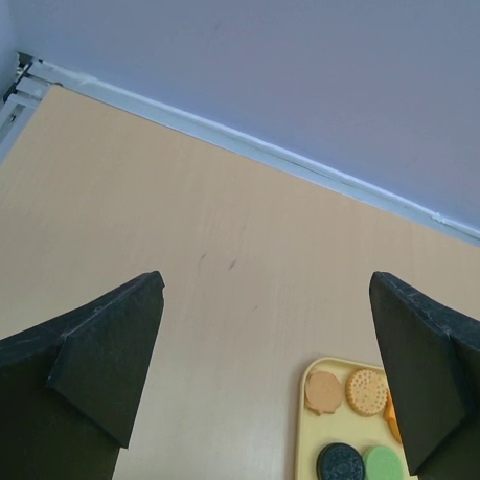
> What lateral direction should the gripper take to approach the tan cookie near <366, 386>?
right
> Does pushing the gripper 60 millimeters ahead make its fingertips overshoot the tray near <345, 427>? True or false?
true
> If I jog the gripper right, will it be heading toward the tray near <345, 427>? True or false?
true
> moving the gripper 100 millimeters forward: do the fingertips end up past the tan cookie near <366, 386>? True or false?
true
